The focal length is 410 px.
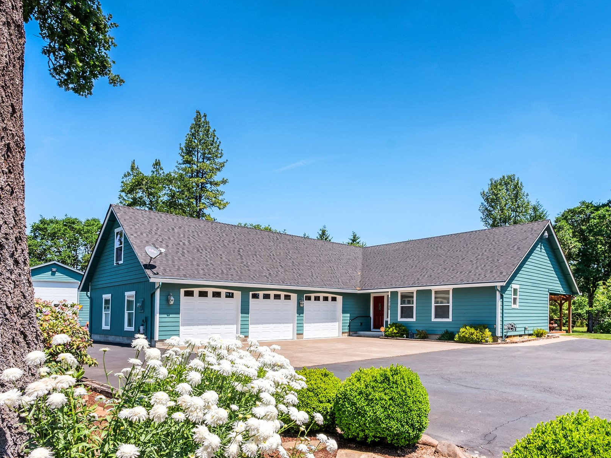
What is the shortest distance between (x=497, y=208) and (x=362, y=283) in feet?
85.5

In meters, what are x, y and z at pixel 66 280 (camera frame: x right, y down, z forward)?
(-17.02, 3.73, 29.98)

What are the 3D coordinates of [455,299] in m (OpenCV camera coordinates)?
(7.50, 3.52, 20.15)

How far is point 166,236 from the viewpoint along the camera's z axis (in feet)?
62.5

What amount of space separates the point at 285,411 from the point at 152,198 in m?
37.5

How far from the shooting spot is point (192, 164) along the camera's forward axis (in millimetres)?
38174

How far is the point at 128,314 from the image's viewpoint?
18095mm

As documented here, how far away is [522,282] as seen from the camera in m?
20.3

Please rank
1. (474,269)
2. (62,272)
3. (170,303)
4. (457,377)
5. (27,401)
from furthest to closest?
(62,272) > (474,269) > (170,303) > (457,377) > (27,401)

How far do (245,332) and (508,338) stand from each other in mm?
12243

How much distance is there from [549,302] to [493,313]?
693 cm

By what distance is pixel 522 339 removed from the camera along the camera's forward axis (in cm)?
1905

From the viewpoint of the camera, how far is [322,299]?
73.0 feet

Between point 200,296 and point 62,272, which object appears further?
point 62,272

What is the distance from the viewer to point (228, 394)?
3026 millimetres

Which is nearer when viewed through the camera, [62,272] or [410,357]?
[410,357]

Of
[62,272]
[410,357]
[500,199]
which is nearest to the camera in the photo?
[410,357]

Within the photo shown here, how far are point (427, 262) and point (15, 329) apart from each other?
2214 centimetres

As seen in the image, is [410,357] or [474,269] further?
[474,269]

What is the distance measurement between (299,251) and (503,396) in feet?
56.9

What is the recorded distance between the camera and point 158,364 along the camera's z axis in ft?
9.16

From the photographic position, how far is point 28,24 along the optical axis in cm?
924

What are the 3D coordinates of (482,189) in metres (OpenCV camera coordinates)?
(19.40, -4.27, 44.40)
